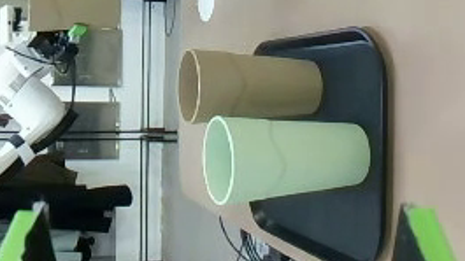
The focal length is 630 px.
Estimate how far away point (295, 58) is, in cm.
80.3
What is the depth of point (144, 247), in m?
4.584
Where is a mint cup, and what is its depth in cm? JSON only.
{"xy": [253, 158], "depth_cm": 58.0}
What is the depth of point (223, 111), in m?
0.689
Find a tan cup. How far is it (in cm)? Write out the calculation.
Location: (218, 83)
Opposite edges: (179, 85), (321, 85)
Span in pixels = 321 - 179 = 142 px
Actual span ≈ 16.9 cm
Distance from the camera = focal length * actual span / span in pixels = 630 * 16.9 / 142 = 75.0 cm
